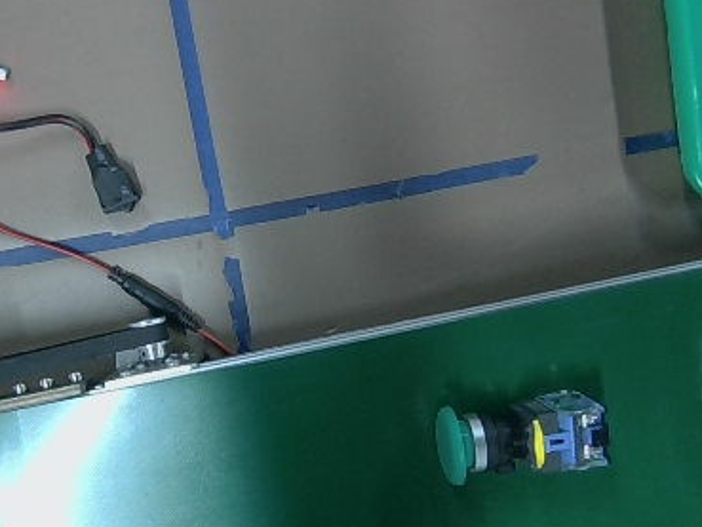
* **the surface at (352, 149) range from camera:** 51.2cm
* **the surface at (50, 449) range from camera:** 42.3cm
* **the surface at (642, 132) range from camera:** 53.3cm
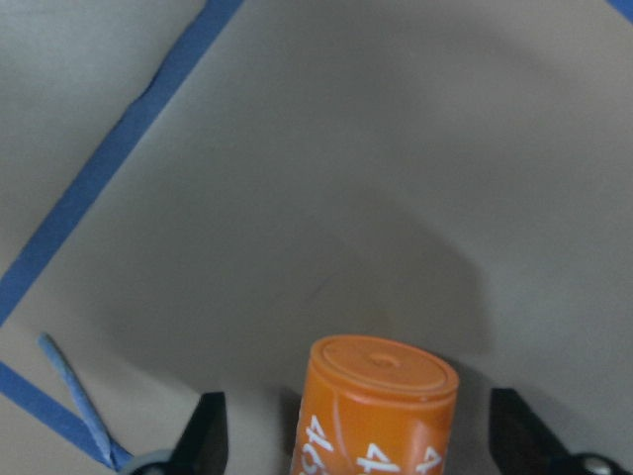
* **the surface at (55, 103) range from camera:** 15.5cm
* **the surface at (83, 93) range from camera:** 15.5cm
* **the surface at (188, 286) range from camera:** 16.3cm
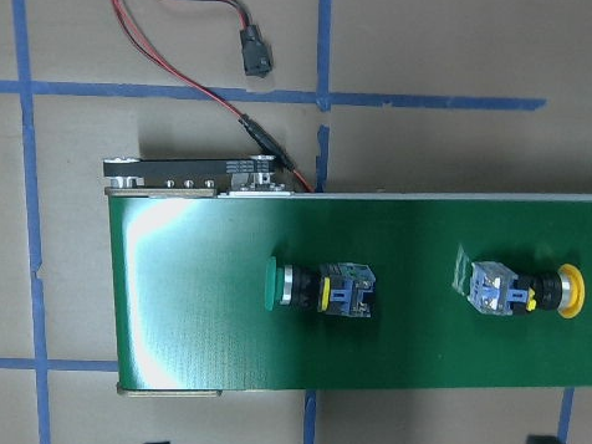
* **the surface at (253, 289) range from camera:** 42.6cm
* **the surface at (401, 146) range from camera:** 48.7cm
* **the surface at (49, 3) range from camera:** 45.8cm
